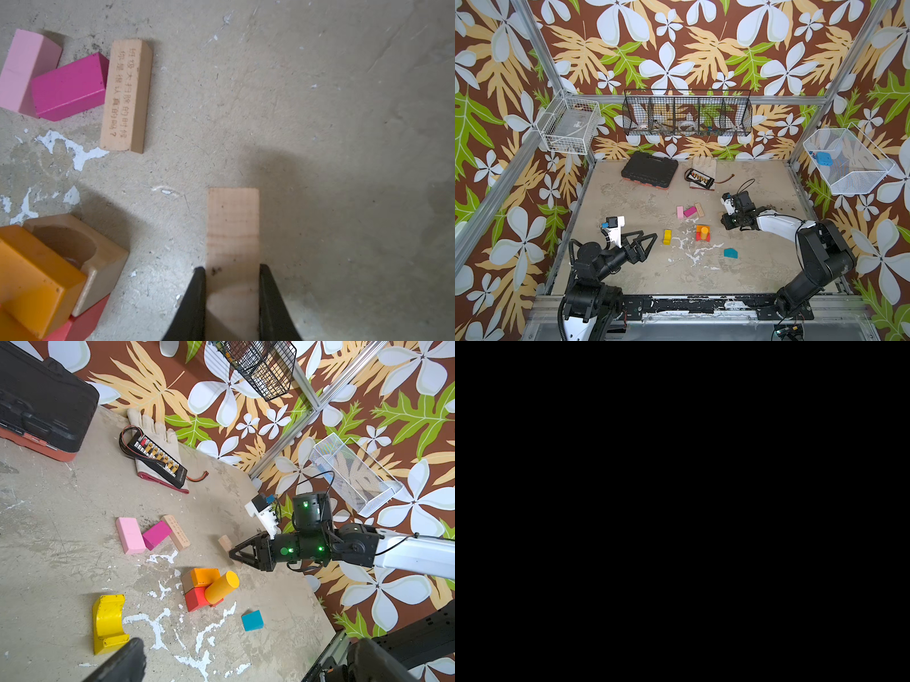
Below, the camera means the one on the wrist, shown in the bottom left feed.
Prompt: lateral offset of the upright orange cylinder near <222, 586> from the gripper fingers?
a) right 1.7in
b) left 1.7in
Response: b) left 1.7in

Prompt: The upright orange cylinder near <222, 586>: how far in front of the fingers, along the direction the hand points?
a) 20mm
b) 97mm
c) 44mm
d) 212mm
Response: d) 212mm

